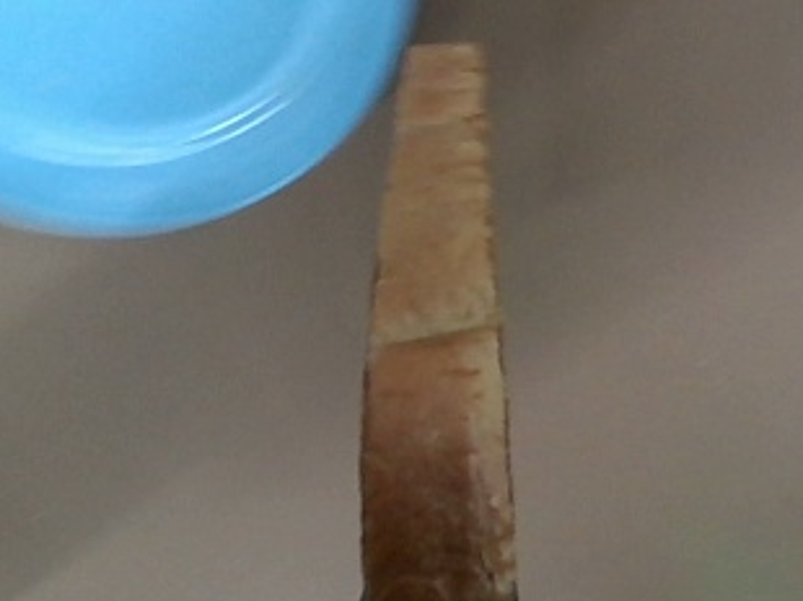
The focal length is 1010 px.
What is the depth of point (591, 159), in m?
0.396
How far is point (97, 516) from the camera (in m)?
0.449
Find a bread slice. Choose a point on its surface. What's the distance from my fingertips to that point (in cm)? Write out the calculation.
Where the fingertips would meet: pixel (445, 597), depth ≈ 16.4 cm
Bread slice: pixel (439, 441), depth ≈ 11.7 cm
Ahead = object depth − fingertip depth = 11.7 − 16.4 = -4.7 cm
Right of the fingertips ≈ 0.2 cm
Down from the fingertips ≈ -3.6 cm
Straight-line distance = √(ahead² + right² + down²) = √((-4.7)² + 0.2² + (-3.6)²) = 5.9 cm
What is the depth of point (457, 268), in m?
0.141
